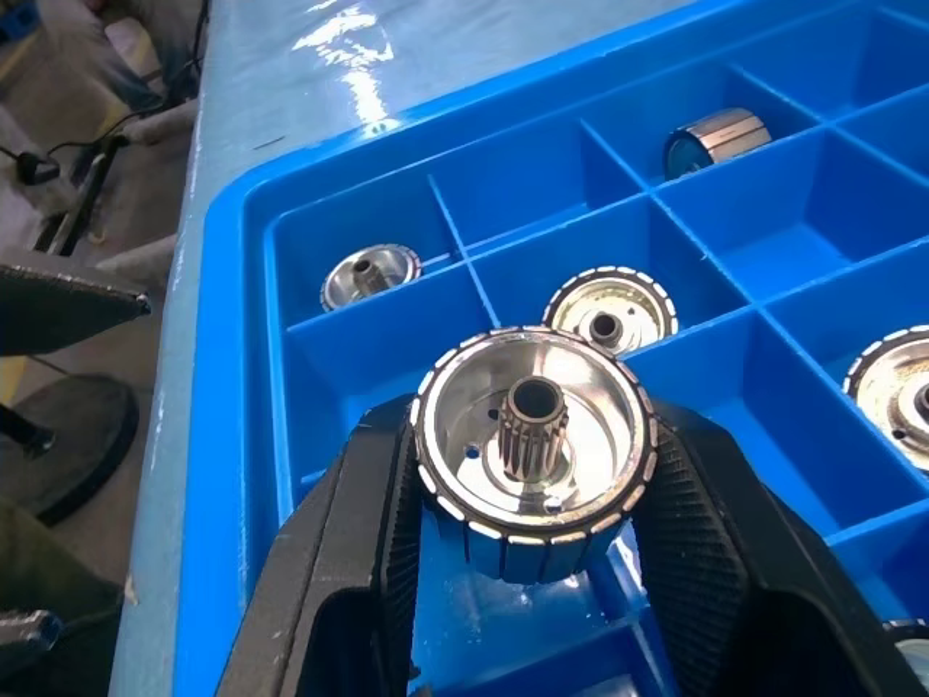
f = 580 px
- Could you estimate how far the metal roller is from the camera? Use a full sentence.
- Looking through the camera, the metal roller is about 0.079m away.
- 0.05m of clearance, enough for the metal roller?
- yes
